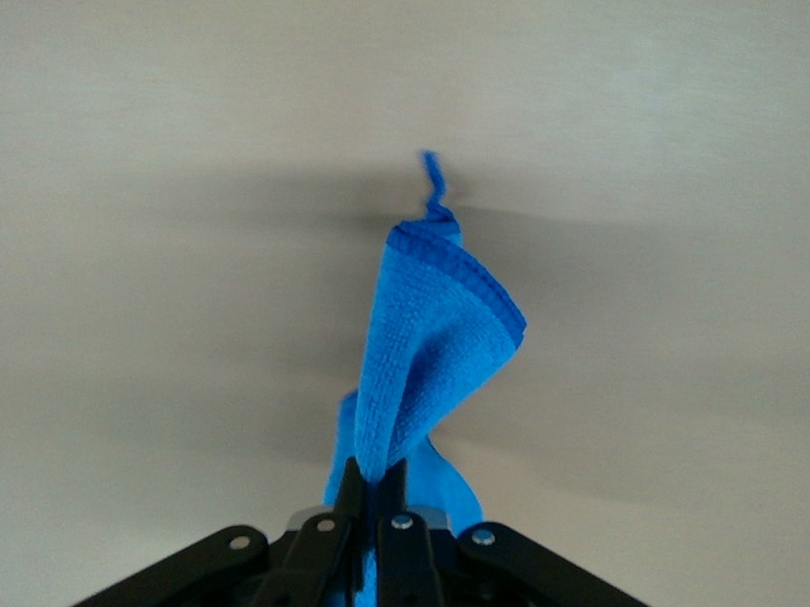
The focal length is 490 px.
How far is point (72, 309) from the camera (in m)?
0.330
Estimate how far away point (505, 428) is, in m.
0.293
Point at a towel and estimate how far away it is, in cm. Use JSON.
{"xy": [446, 325], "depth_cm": 14.4}
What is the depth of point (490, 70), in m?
0.241
